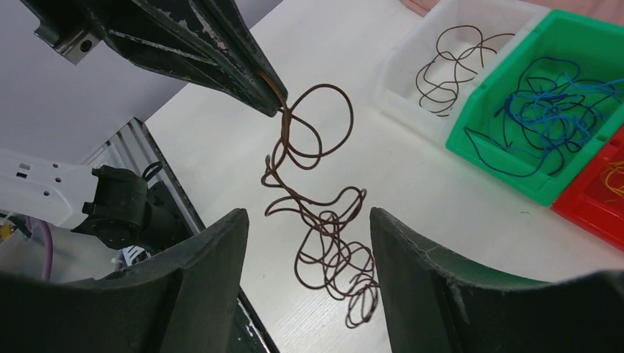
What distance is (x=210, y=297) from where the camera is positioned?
0.093 meters

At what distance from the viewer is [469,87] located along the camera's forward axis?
0.343 metres

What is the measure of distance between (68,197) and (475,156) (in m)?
0.450

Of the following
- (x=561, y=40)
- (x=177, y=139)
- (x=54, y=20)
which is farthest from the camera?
(x=177, y=139)

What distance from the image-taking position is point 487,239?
1.123 feet

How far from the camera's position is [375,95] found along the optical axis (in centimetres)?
43.5

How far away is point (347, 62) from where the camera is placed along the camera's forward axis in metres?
0.527

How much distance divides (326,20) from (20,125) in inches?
23.01

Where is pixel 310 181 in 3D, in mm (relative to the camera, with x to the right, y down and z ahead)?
(0, 5, 453)

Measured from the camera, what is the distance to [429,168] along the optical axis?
0.400 m

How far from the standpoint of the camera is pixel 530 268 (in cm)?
31.7

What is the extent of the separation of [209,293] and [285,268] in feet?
1.077

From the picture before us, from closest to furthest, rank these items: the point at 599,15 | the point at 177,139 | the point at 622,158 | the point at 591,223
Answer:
the point at 591,223, the point at 622,158, the point at 599,15, the point at 177,139

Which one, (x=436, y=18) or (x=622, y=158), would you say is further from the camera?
(x=436, y=18)

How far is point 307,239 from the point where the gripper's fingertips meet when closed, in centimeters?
27.4

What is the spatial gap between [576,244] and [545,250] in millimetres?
28

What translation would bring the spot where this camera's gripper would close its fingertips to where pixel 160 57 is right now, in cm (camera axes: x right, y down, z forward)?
(-7.3, -7.6, 0.7)

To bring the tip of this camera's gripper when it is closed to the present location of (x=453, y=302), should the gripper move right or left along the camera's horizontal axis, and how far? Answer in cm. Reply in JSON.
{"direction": "right", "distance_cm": 3.0}

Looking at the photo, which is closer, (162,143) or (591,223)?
(591,223)

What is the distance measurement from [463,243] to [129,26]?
35.4cm

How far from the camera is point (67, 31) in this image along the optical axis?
14.0 centimetres

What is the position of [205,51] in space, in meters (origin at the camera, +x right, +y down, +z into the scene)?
(-0.042, -0.051, 0.128)

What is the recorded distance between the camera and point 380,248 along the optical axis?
124 millimetres

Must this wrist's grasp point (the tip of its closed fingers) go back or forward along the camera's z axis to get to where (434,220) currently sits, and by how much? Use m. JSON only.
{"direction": "forward", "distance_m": 0.221}

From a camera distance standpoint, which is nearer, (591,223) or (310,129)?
(591,223)

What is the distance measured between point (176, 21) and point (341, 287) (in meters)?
0.330

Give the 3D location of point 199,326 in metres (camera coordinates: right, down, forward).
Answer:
(-0.030, 0.040, 0.085)
